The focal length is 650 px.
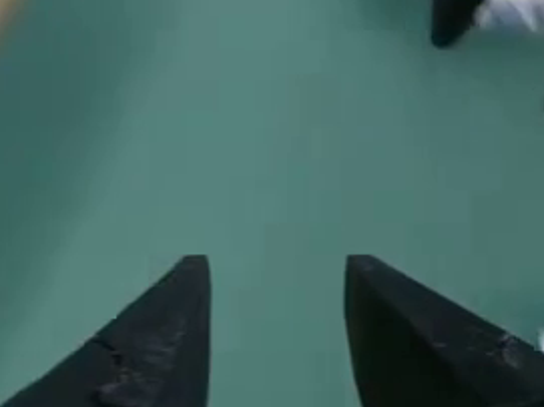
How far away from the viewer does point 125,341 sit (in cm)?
7.3

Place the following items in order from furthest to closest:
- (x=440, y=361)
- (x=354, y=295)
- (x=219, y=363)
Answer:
(x=219, y=363)
(x=354, y=295)
(x=440, y=361)

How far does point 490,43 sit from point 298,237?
0.190 meters

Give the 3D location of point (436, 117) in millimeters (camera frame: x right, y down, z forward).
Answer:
(106, -57, 431)

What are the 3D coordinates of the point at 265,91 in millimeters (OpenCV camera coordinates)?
(-5, -73, 420)

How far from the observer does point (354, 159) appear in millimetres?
418

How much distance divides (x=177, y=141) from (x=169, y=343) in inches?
13.45

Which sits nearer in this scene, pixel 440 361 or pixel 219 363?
pixel 440 361

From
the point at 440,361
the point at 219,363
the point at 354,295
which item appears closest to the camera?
the point at 440,361

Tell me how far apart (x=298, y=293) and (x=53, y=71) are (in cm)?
21.0

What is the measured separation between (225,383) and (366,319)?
303mm

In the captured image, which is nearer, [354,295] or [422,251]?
[354,295]

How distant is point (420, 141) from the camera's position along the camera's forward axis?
0.426m

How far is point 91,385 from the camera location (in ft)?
0.207

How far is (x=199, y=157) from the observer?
406 mm

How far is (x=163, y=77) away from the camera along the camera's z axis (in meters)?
0.413

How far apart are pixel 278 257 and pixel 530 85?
0.680ft

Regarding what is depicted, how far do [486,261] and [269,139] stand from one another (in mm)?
154

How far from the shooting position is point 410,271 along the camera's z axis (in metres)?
0.409

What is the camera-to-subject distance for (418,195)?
1.375 feet

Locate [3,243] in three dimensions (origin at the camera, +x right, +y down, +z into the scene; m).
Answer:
(-0.163, 0.024, 0.381)

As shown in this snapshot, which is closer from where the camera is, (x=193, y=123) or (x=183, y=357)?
(x=183, y=357)

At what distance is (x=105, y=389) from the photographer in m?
0.062
